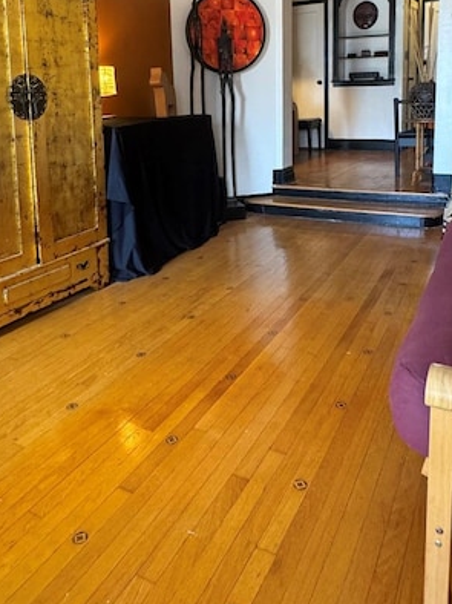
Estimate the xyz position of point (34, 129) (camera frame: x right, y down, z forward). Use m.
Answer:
(-0.98, -0.88, 2.45)

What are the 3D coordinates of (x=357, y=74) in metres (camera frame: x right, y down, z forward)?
(1.89, -3.26, 6.81)

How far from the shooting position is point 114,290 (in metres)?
3.15

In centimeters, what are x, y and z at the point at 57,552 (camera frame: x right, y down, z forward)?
(-44, 61, 155)

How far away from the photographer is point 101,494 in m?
1.72

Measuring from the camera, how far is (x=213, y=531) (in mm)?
1594

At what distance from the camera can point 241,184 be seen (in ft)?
15.7

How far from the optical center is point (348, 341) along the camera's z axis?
8.26ft

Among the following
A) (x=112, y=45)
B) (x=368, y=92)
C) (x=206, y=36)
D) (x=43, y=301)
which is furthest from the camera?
(x=368, y=92)

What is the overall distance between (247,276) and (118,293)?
799 mm

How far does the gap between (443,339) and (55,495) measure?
1.20 metres

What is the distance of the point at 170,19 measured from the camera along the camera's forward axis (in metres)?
4.09

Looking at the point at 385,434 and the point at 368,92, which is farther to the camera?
the point at 368,92

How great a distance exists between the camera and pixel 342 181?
201 inches

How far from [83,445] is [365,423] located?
3.19ft

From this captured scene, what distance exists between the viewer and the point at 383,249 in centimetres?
373

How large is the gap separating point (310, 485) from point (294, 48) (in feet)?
22.2

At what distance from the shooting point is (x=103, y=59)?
11.5ft

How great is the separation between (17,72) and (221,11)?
2580mm

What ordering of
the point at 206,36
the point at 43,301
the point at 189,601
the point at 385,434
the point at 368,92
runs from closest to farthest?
1. the point at 189,601
2. the point at 385,434
3. the point at 43,301
4. the point at 206,36
5. the point at 368,92

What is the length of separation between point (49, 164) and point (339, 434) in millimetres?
1850

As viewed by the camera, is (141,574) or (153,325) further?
(153,325)
